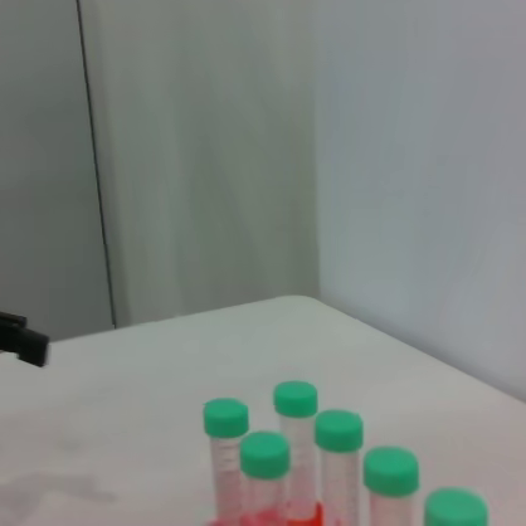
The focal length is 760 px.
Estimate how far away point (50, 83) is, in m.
1.825
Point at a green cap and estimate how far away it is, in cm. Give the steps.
Location: (389, 466)
Edges: (364, 471), (418, 471)
Span in pixels = 418 - 364 = 54 px
Physical span: about 2.2 cm
Distance from the camera = focal length * physical span / span in pixels = 760 * 2.2 / 54 = 31.0 cm
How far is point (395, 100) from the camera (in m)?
0.714
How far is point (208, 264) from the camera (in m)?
1.335
